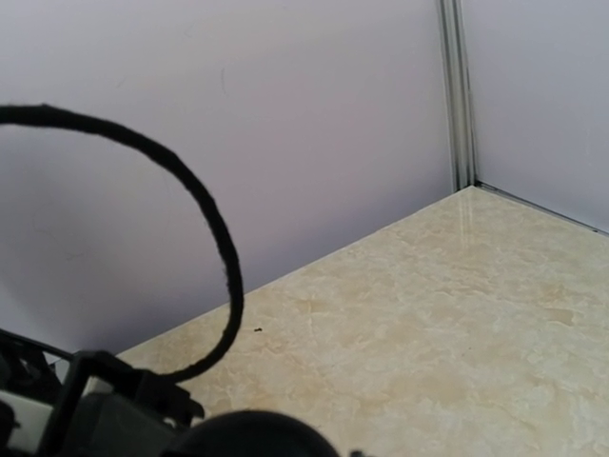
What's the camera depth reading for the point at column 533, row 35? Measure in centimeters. 66.5 cm
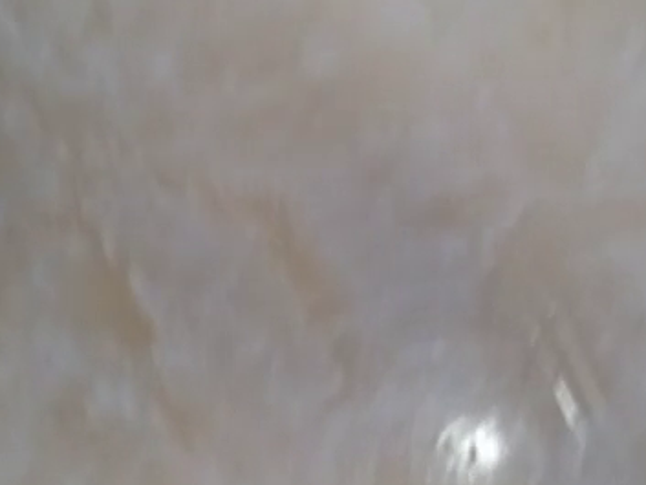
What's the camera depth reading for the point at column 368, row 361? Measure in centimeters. 25.8 cm
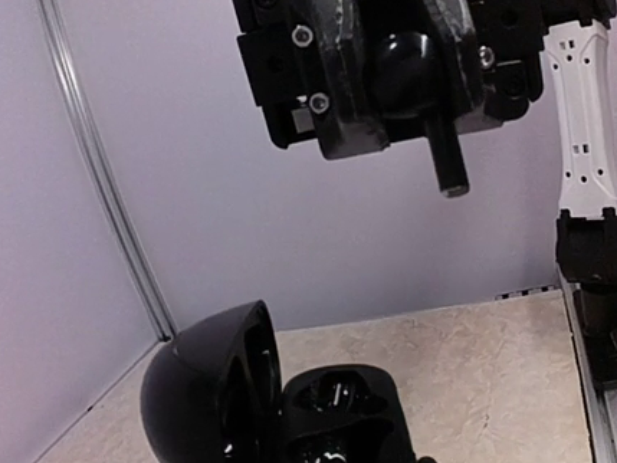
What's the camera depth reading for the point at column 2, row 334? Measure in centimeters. 66.7 cm
